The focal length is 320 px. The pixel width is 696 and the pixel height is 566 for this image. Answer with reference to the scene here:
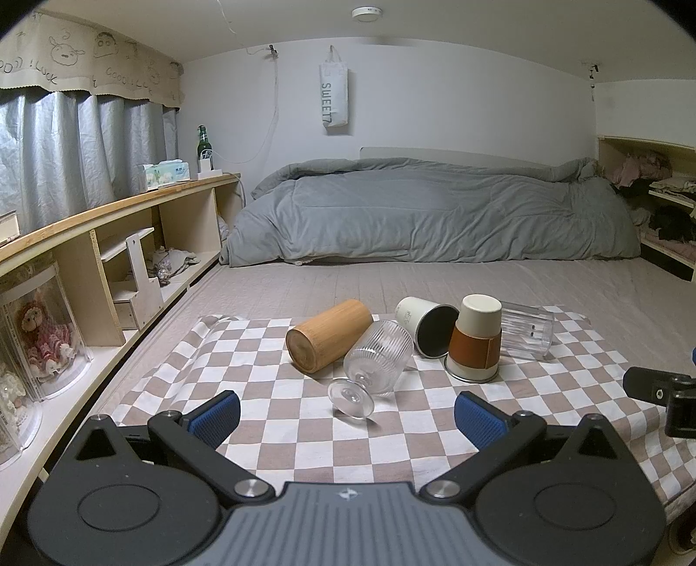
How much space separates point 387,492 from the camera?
0.061m

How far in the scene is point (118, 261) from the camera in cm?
79.8

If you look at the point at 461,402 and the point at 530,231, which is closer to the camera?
the point at 461,402

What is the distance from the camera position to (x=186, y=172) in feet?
3.245

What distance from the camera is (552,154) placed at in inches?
52.47

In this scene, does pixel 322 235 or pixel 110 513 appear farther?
pixel 322 235

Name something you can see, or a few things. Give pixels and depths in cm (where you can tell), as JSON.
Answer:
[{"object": "bamboo cup", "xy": [327, 334], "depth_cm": 44.9}, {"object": "grey duvet", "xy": [435, 209], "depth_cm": 114.3}, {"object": "ribbed stemmed glass", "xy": [374, 364]}, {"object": "clear faceted glass", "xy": [527, 331]}, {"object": "checkered cloth", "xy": [270, 418], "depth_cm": 37.9}, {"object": "bottle", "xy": [205, 148], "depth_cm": 124.0}]

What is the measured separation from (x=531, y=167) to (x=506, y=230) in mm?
549

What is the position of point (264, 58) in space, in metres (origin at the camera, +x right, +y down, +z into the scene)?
(-0.390, -1.187, 1.116)

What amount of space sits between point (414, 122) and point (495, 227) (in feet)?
2.046

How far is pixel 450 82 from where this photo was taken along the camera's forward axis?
1.192m

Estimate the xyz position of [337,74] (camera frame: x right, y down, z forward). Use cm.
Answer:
(-4.9, -102.5, 109.9)

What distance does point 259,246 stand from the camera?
107.7cm

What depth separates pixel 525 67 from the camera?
1.121 m

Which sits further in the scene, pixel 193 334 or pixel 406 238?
pixel 406 238

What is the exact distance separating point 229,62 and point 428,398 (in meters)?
1.624

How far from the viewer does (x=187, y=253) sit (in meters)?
1.002

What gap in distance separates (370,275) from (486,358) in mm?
655
